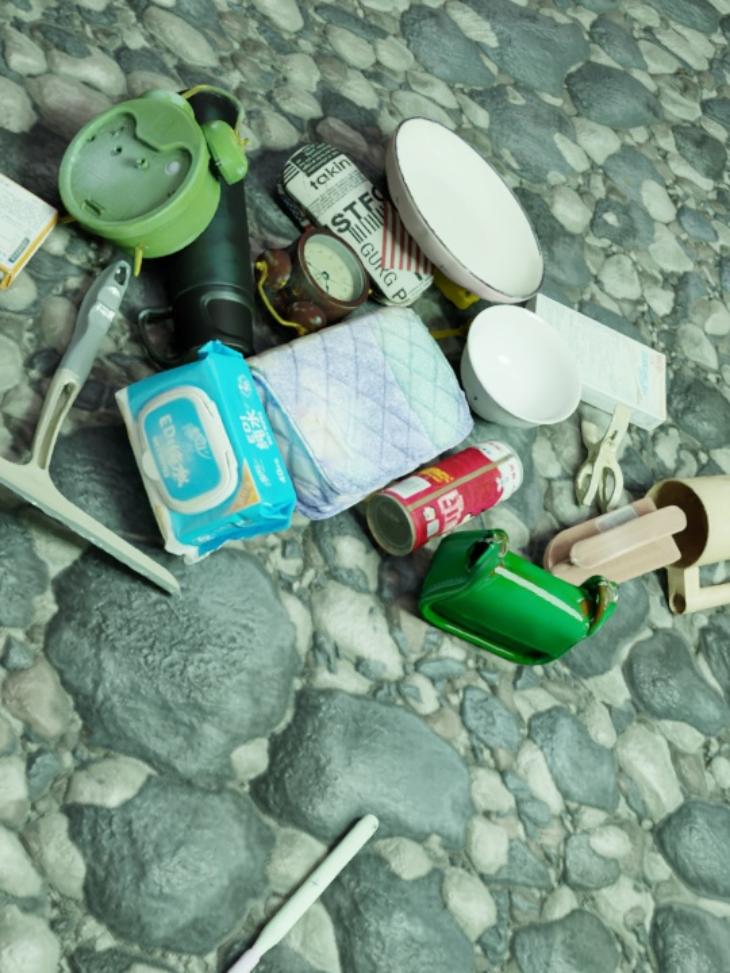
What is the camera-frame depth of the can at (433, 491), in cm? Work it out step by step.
Opposite edges: (370, 535), (518, 455)
Physical size across the view ≈ 13.6 cm
Apparent size = √((518 − 370)² + (535 − 455)²) = 168 px
Focal length ≈ 1240 px
Depth = focal length × physical size / apparent size = 1240 × 13.6 / 168 = 100.4 cm
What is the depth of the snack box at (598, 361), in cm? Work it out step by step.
Opposite edges: (528, 308), (666, 377)
Physical size across the view ≈ 14.9 cm
Apparent size = √((666 − 528)² + (377 − 308)²) = 154 px
Depth = focal length × physical size / apparent size = 1240 × 14.9 / 154 = 120.0 cm
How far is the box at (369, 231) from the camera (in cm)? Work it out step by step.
Opposite edges: (290, 156), (419, 298)
Physical size across the view ≈ 17.0 cm
Apparent size = √((419 − 290)² + (298 − 156)²) = 192 px
Depth = focal length × physical size / apparent size = 1240 × 17.0 / 192 = 109.8 cm
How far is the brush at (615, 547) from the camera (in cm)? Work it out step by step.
Opposite edges: (545, 568), (687, 518)
Physical size across the view ≈ 13.0 cm
Apparent size = √((687 − 545)² + (568 − 518)²) = 151 px
Depth = focal length × physical size / apparent size = 1240 × 13.0 / 151 = 106.8 cm
